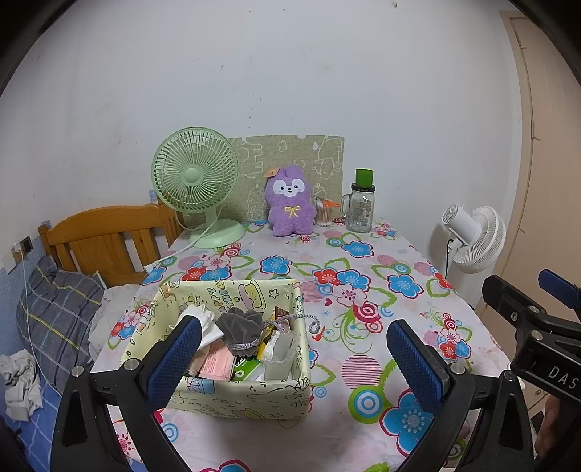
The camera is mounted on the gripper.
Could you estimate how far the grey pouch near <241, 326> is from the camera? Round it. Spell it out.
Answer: twenty-three centimetres
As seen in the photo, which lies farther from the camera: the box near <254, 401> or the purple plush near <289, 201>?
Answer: the purple plush
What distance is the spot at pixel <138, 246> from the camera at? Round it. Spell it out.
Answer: seventy-two centimetres
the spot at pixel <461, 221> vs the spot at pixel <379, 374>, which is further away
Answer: the spot at pixel <461, 221>
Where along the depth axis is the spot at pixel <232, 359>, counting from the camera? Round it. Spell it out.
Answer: twenty-four centimetres
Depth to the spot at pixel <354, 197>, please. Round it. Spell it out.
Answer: sixty-two centimetres
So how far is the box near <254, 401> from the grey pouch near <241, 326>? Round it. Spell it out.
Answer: nine centimetres
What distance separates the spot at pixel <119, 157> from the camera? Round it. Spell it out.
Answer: fifty-seven centimetres
